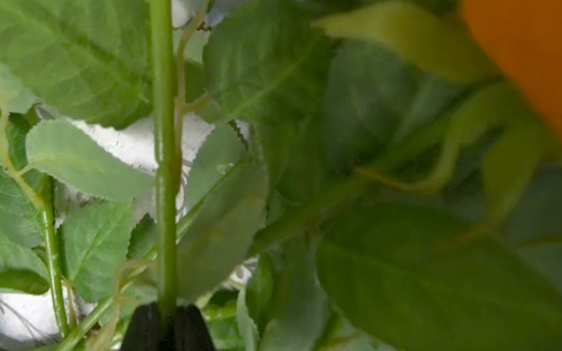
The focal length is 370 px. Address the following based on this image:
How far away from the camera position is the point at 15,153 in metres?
0.114

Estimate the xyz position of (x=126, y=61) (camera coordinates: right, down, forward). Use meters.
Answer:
(-0.035, -0.025, 0.079)

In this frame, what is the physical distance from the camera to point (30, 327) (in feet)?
0.516

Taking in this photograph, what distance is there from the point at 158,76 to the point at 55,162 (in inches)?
2.29

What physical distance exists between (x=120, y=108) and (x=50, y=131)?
3.7 centimetres

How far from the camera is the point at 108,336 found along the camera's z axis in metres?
0.127

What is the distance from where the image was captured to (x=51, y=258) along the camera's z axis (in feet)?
0.458

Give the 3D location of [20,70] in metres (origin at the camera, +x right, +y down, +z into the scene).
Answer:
(-0.060, -0.022, 0.071)

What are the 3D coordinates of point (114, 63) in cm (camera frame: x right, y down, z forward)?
(-3.8, -2.4, 7.8)

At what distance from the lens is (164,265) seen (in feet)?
0.275

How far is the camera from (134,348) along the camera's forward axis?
0.077 meters

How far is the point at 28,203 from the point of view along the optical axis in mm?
138

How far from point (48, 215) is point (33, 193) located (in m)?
0.016

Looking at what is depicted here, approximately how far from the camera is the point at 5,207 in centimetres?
13.7

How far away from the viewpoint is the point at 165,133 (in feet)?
0.252
